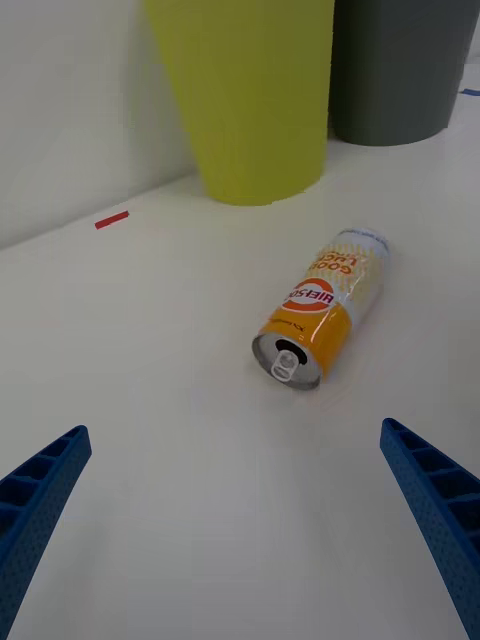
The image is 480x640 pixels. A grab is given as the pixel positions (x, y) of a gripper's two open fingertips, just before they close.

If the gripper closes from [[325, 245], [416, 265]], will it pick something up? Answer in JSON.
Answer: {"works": false, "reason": "slips"}

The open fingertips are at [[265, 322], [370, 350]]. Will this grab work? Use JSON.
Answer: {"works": true}

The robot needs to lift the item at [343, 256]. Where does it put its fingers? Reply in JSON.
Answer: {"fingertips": [[297, 279], [379, 336]]}

